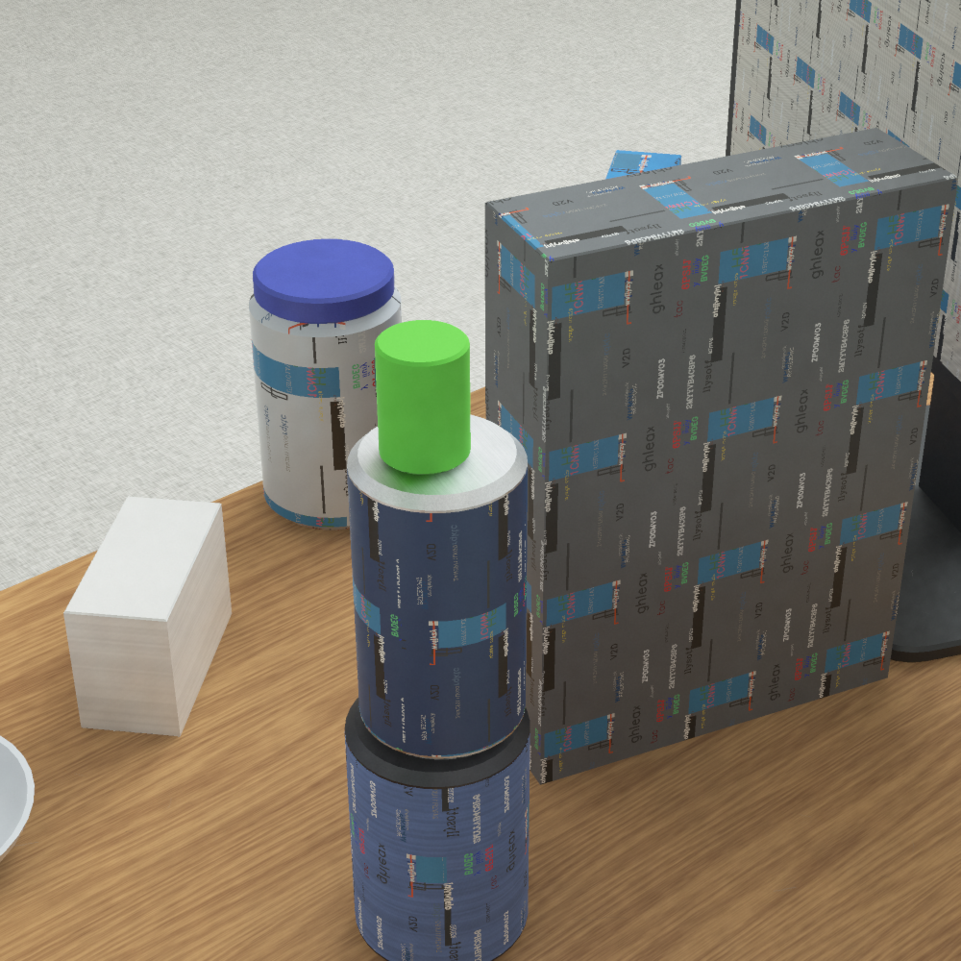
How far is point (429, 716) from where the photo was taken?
0.713m

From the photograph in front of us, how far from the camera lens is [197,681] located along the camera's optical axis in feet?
3.062

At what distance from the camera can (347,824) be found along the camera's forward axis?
2.816 feet

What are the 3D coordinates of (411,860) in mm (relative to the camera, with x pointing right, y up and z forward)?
(-27, -150, 744)

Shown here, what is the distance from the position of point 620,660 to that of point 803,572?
98mm

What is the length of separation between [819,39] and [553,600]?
43.5cm

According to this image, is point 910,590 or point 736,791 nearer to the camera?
point 736,791

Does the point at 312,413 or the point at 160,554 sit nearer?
the point at 160,554

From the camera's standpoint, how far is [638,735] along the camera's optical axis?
35.01 inches

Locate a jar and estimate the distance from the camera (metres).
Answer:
(317,369), 0.996 metres

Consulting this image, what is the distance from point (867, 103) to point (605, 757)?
1.319ft

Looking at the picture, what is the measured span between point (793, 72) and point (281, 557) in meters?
0.421

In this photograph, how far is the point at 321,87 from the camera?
135.61 inches

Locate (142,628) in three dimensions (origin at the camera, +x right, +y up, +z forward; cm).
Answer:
(-15.7, -6.9, 87.6)

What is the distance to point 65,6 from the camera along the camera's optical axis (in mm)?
3836

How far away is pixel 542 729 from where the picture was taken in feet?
2.824

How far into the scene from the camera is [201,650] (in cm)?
93.6
